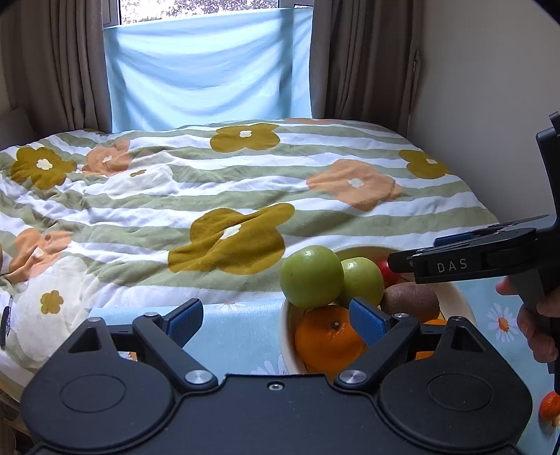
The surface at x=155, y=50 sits 98 centimetres from the camera.
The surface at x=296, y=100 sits 135 centimetres from the camera.
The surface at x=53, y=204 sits 66 centimetres from the camera.
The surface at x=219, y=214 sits 66 centimetres from the camera.
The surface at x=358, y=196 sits 70 centimetres from the camera.
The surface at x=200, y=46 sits 103 centimetres from the camera.
